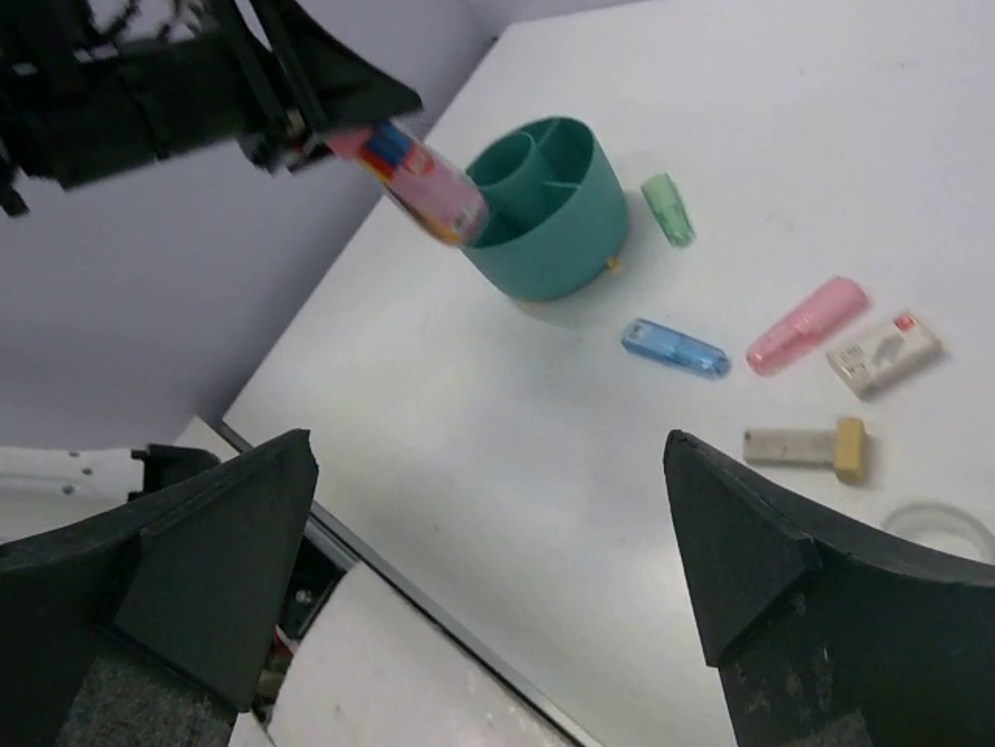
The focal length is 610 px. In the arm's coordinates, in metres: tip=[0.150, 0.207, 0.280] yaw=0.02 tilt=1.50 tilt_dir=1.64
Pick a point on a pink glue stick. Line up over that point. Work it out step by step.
Pink glue stick: pixel (837, 302)
Spot straight below the gripper: (761, 646)
Gap right in the picture ≈ 0.096 m
Gap up in the picture ≈ 0.200 m
Picture right, in the arm's axes = (cos(yaw), sin(yaw)) = (cos(0.02), sin(0.02)) = (1.000, 0.020)
Picture up, in the arm's axes = (-sin(yaw), cos(yaw)) = (-0.020, 1.000)
Move = gap right × picture right + gap up × picture up = 0.096 × (1.000, 0.020) + 0.200 × (-0.020, 1.000) = (0.092, 0.202) m
Goal = tip + move = (0.150, 0.207) + (0.092, 0.202) = (0.242, 0.409) m
Distance to move = √(0.092² + 0.202²) = 0.222 m
Lined up already (within 0.02 m)? 0.222 ≥ 0.02, so no
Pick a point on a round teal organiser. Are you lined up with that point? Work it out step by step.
Round teal organiser: pixel (557, 224)
Spot straight below the gripper: (761, 646)
Gap right in the picture ≈ -0.065 m
Gap up in the picture ≈ 0.290 m
Picture right, in the arm's axes = (cos(yaw), sin(yaw)) = (cos(0.02), sin(0.02)) = (1.000, 0.020)
Picture up, in the arm's axes = (-sin(yaw), cos(yaw)) = (-0.020, 1.000)
Move = gap right × picture right + gap up × picture up = -0.065 × (1.000, 0.020) + 0.290 × (-0.020, 1.000) = (-0.071, 0.289) m
Goal = tip + move = (0.150, 0.207) + (-0.071, 0.289) = (0.079, 0.496) m
Distance to move = √((-0.071)² + 0.289²) = 0.298 m
Lined up (within 0.02 m)? 0.298 ≥ 0.02, so no
